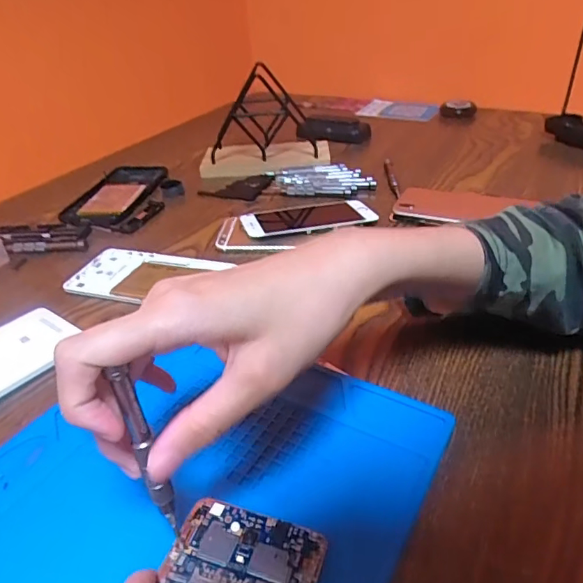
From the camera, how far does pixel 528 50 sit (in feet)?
2.115

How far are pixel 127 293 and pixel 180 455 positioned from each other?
0.259m

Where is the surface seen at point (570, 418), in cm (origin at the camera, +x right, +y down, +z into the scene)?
(16.6, 7.5, 29.5)

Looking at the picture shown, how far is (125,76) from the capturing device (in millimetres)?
1255

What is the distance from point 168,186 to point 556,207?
43.6 cm

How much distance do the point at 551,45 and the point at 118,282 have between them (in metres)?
0.614

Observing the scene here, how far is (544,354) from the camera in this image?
34.0 centimetres

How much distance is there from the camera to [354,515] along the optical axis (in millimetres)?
253

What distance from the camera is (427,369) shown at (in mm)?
336

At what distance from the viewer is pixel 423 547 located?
0.238 metres

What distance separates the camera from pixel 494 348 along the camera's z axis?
13.71 inches

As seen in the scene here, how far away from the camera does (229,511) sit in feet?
0.817

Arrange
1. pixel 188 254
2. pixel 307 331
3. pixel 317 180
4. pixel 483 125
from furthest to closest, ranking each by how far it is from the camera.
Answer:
pixel 483 125 > pixel 317 180 > pixel 188 254 > pixel 307 331

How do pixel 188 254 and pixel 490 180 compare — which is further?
pixel 490 180

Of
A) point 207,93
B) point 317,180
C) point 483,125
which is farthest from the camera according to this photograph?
point 207,93

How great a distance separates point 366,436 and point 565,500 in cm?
10.5

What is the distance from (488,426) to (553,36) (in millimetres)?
562

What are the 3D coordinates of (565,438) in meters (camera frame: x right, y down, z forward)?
(0.156, 0.084, 0.283)

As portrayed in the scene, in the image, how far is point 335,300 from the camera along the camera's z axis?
215 mm

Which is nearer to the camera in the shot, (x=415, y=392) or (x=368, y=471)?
(x=368, y=471)

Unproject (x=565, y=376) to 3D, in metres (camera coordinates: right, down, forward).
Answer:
(0.177, 0.055, 0.321)

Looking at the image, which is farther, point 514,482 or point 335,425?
point 335,425

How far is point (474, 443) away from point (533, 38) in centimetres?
55.1
